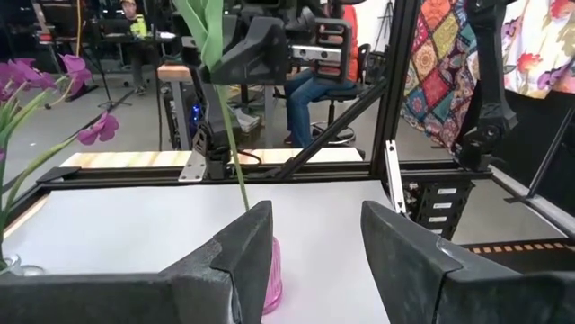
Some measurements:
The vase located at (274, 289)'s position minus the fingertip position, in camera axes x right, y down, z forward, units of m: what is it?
(-0.031, 0.144, 0.271)
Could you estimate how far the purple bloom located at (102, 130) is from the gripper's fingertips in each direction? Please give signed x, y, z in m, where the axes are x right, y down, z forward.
(-0.194, -0.053, 0.173)
